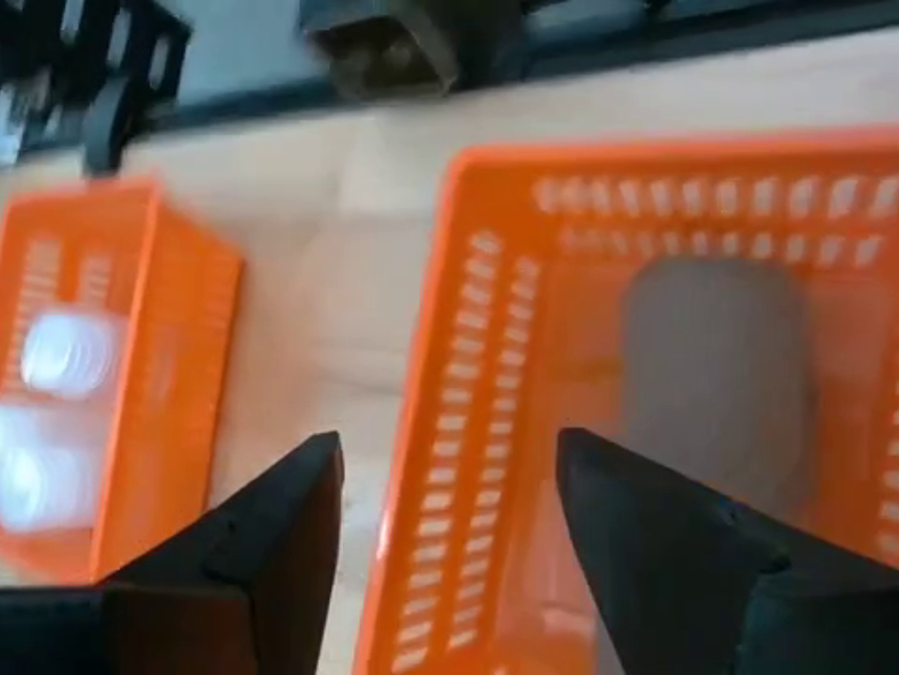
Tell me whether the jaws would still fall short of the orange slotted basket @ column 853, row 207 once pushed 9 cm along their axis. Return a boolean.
false
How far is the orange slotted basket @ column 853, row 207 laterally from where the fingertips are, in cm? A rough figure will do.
right by 9 cm
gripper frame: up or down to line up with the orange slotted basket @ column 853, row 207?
up
